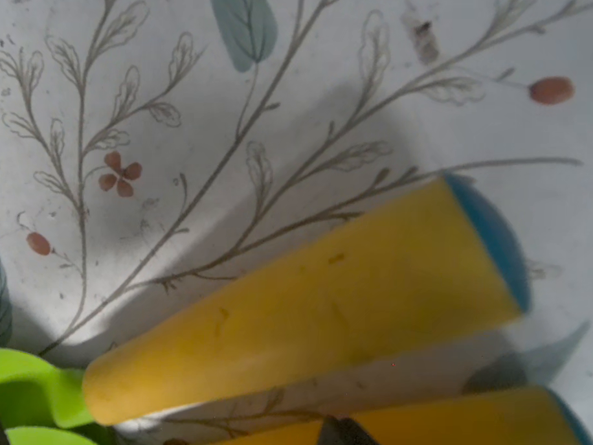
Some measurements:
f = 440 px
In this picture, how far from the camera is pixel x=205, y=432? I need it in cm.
13.5
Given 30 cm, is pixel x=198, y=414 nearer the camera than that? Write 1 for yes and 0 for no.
1
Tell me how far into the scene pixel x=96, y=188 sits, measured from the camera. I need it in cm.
11.9
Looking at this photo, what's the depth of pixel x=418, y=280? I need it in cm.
8.6
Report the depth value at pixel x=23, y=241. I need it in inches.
4.7
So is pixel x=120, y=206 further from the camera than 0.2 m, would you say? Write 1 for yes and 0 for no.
0
